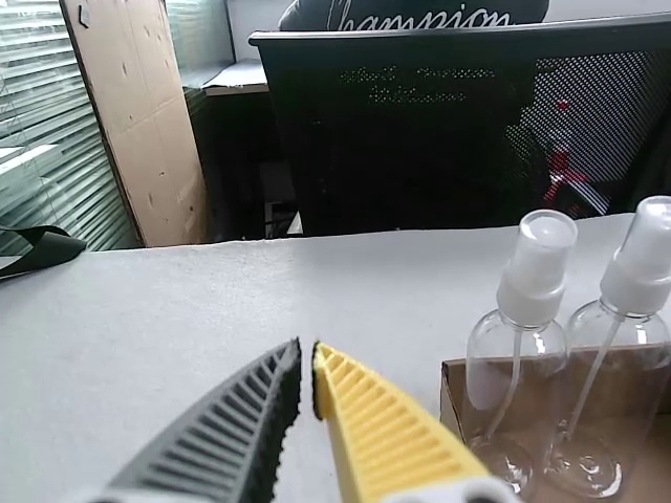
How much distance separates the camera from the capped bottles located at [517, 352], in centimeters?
20.9
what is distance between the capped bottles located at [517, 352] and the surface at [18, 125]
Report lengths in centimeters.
114.8
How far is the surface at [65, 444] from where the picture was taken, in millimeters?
324
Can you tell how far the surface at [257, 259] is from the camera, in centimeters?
50.1
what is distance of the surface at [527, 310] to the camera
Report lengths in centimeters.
19.8
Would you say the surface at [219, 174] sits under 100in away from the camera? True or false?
True.
